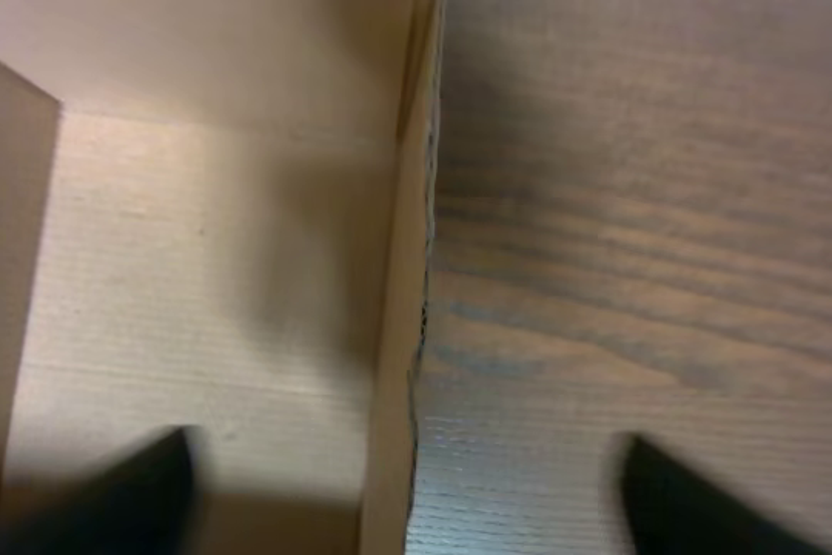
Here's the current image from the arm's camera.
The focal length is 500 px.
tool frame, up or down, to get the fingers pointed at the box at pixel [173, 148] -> up
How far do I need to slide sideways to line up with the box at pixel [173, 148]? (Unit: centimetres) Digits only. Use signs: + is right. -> -8.9
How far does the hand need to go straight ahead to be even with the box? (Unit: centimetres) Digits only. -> 12.5
